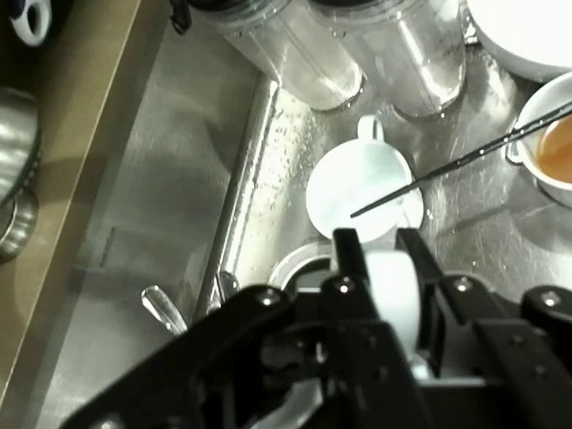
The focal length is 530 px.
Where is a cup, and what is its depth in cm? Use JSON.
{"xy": [362, 170], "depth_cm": 42.4}
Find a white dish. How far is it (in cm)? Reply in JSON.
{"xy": [570, 11], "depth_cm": 37.8}
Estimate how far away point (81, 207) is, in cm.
38.8
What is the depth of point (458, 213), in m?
0.445
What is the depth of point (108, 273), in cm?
41.5
